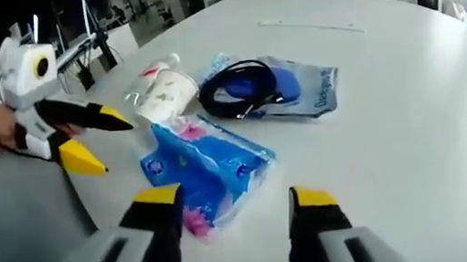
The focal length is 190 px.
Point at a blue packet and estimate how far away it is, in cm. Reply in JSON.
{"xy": [217, 165], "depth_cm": 16.7}
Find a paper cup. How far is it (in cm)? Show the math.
Pixel: (173, 89)
Endpoints: (150, 87), (185, 108)
Size in the image = √((185 − 150)² + (108 − 87)²) = 41 px
Actual size ≈ 5.5 cm
Distance = focal length × actual size / size in the image = 190 × 5.5 / 41 = 25.5 cm
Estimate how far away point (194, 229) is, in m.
0.133
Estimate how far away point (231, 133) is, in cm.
22.9
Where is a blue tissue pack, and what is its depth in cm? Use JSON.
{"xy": [307, 87], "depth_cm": 25.0}
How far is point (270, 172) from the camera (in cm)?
18.0
